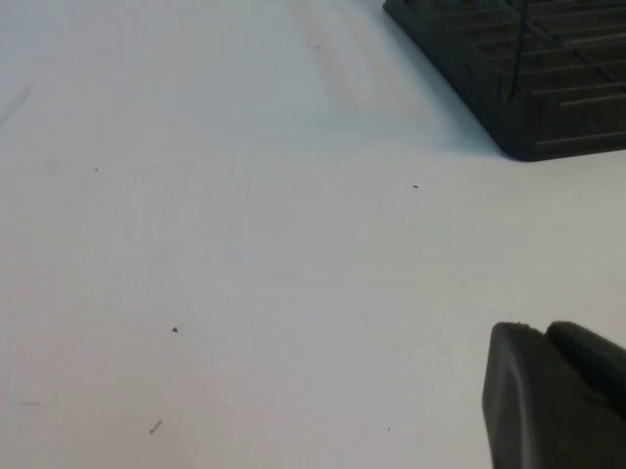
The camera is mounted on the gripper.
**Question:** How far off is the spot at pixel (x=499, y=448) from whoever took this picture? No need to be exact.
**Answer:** It's 0.11 m away.

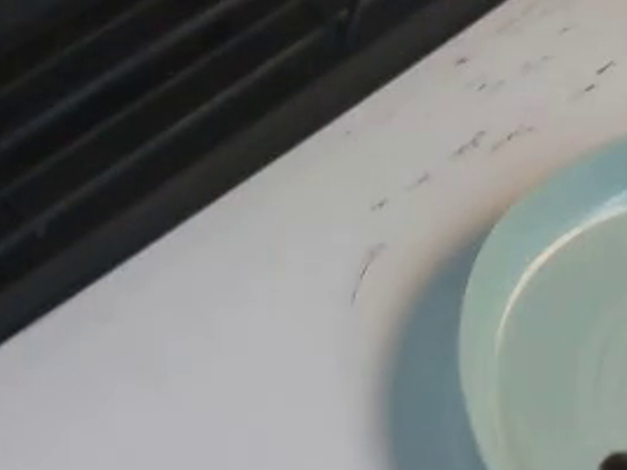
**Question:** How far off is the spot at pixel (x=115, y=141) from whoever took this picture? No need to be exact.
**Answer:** It's 0.45 m away.

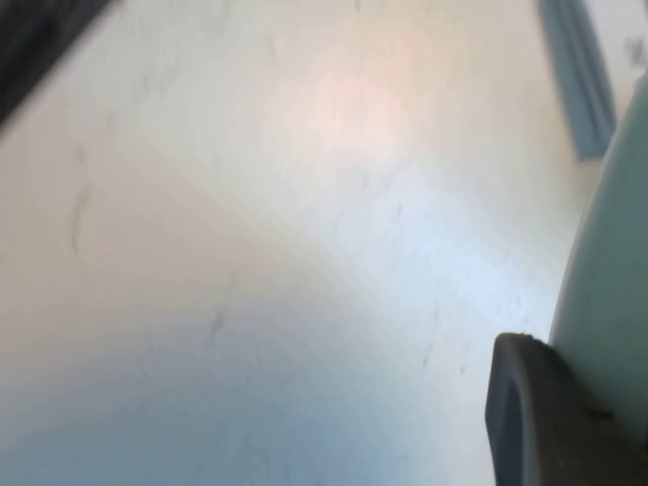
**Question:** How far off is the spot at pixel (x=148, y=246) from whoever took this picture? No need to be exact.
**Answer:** It's 0.25 m away.

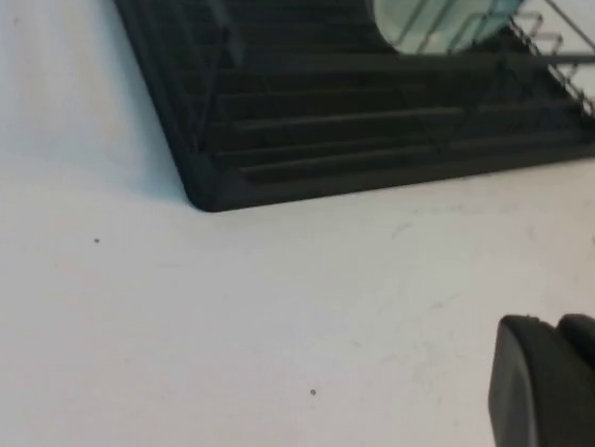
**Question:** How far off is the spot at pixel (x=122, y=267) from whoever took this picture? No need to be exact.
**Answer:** It's 0.42 m away.

